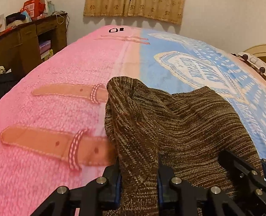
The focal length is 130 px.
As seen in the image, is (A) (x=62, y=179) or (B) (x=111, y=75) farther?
(B) (x=111, y=75)

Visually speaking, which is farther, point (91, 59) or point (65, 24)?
point (65, 24)

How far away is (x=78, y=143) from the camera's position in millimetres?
152

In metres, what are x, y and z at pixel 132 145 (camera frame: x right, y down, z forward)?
(-0.001, 0.028, 0.094)

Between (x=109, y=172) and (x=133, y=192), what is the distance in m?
0.022

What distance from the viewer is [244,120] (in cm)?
23.4

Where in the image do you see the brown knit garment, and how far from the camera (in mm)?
(181, 124), 159 mm

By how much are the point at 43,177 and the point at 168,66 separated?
1.310ft

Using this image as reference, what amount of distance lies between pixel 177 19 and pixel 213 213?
2.193 m

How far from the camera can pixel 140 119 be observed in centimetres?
11.8

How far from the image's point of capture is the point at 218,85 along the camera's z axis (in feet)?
1.138

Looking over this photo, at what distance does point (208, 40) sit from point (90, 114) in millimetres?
2359

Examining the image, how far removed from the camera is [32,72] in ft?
0.961

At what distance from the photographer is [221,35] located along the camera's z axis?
1.607 metres

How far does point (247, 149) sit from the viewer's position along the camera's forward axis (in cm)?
9.7

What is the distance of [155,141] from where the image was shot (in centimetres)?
10.3

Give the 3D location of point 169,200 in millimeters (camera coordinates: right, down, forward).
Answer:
(20, 51, 57)

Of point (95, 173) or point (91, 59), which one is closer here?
point (95, 173)
